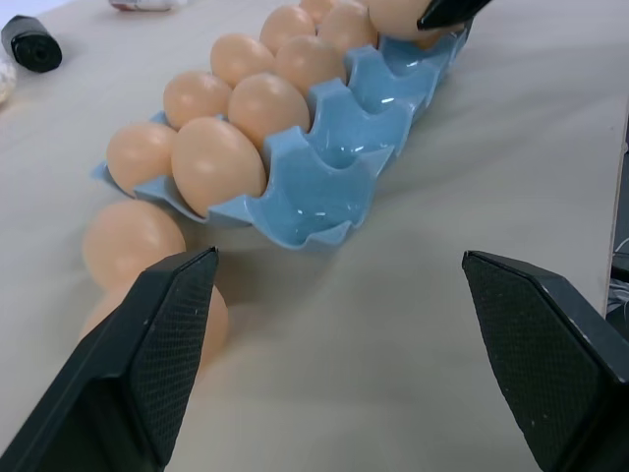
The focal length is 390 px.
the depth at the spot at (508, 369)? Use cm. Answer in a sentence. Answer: The spot at (508, 369) has a depth from the camera of 8 centimeters.
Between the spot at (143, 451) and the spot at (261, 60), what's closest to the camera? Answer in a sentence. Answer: Between the spot at (143, 451) and the spot at (261, 60), the lens is nearest to the spot at (143, 451).
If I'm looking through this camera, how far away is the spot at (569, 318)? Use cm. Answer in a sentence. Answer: Measured from the camera, the spot at (569, 318) is 6 centimeters away.
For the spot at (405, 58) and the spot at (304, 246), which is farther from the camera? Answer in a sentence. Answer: Measured from the camera, the farther of the spot at (405, 58) and the spot at (304, 246) is the spot at (405, 58).
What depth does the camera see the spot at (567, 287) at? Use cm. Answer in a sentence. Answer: The camera sees the spot at (567, 287) at a depth of 7 centimeters.
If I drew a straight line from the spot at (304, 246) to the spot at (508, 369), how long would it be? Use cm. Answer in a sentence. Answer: The actual distance between the spot at (304, 246) and the spot at (508, 369) is close to 9 centimeters.
